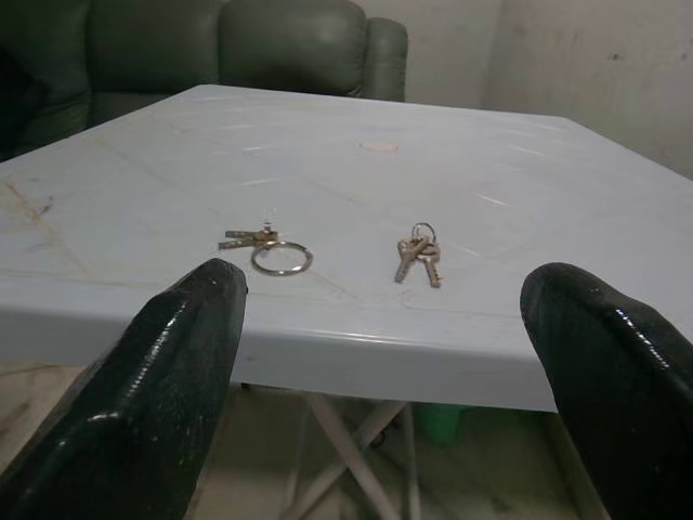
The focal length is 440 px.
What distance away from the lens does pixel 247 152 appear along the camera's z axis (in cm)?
52.7

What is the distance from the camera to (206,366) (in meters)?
0.076

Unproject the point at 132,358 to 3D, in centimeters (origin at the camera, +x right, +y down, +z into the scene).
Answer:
(-3.0, 1.4, 6.2)

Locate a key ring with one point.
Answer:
(271,248)

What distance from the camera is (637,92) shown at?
0.856m

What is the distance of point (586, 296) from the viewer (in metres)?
0.079

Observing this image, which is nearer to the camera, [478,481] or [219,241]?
[219,241]

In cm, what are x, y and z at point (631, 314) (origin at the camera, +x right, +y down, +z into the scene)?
(4.7, 1.0, 7.1)

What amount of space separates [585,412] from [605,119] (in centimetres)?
104.8

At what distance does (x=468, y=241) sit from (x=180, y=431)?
304mm

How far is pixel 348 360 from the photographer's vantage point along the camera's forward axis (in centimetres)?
23.8

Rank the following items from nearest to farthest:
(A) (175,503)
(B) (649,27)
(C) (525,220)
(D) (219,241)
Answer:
1. (A) (175,503)
2. (D) (219,241)
3. (C) (525,220)
4. (B) (649,27)

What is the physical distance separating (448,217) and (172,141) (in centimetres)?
36.1

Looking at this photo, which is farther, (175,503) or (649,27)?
(649,27)

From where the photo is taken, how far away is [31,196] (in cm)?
37.1

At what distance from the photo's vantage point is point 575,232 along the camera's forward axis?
14.67 inches

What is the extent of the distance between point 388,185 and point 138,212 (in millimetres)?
234

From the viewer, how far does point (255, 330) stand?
0.780 ft
